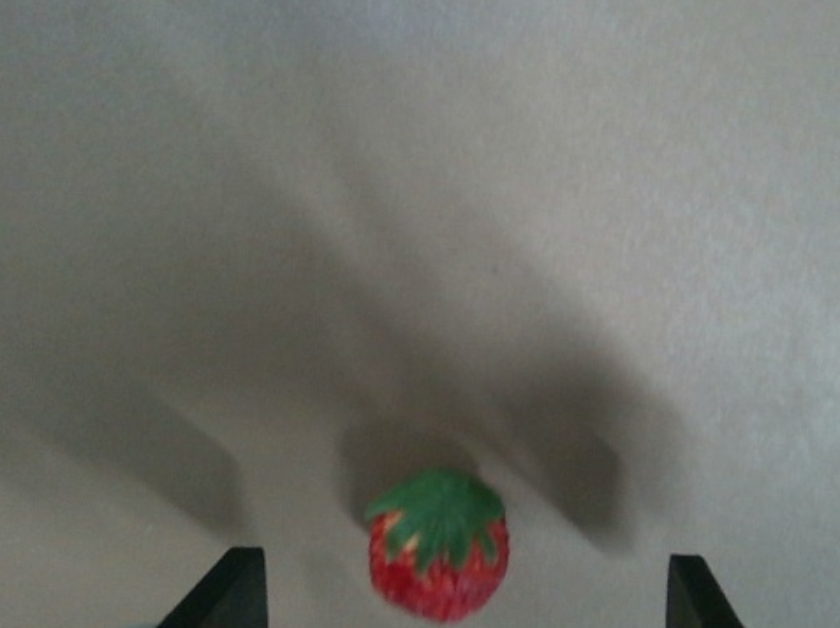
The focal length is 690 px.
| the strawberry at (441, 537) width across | 2.9 centimetres |
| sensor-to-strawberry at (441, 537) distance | 13.9 centimetres |
